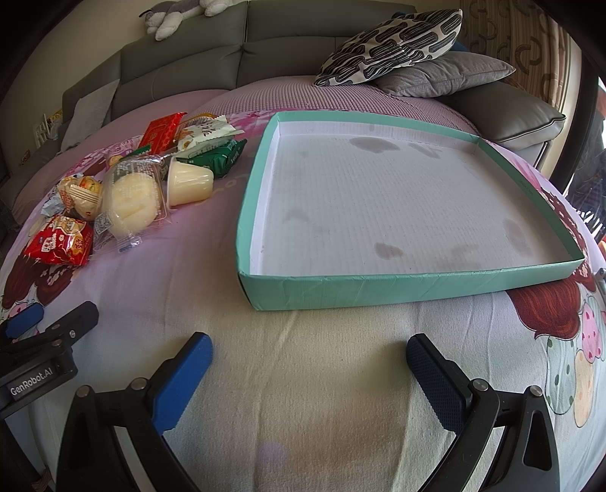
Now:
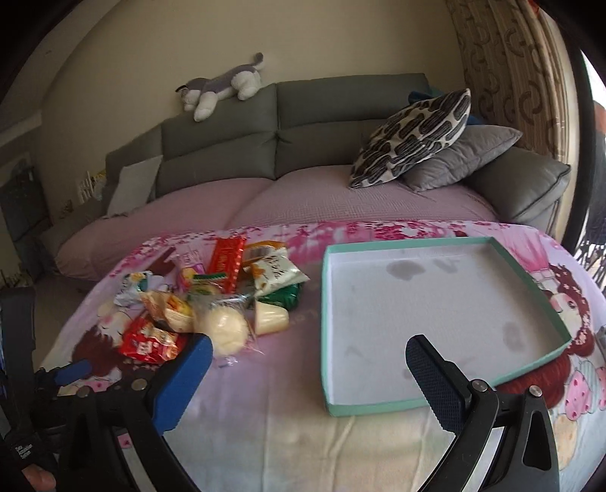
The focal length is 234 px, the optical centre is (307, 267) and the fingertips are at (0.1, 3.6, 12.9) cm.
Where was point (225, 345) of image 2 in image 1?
[127, 218]
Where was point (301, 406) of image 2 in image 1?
[213, 295]
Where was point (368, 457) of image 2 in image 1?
[321, 390]
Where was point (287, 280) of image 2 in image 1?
[217, 137]
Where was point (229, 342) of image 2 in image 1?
[132, 212]
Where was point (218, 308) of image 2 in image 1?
[126, 173]
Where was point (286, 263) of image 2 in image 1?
[221, 123]
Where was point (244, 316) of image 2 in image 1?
[156, 180]
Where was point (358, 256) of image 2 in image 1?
[314, 127]
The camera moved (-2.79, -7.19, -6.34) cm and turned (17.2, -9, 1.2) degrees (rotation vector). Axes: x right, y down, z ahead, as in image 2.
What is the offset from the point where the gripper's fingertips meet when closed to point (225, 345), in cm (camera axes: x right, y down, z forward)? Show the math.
In image 1: (127, 218)
Lens distortion: too large to triangulate
Depth by eye ≈ 21.9 cm
Right of the camera ≈ -8.4 cm
Down from the camera ≈ 8.0 cm
From the fingertips = (right, down, depth) − fingertips = (-8.4, 8.0, 21.9) − (0.1, 3.6, 12.9) = (-8.5, 4.4, 9.0) cm
Is that point where the fingertips would close? no
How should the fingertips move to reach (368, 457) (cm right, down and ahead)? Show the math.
In image 1: (321, 390)
Lens distortion: too large to triangulate
Depth by eye ≈ 13.2 cm
Right of the camera ≈ 4.8 cm
Down from the camera ≈ 14.9 cm
From the fingertips = (right, down, depth) − fingertips = (4.8, 14.9, 13.2) − (0.1, 3.6, 12.9) = (4.7, 11.3, 0.3) cm
Is that point where the fingertips would close? no
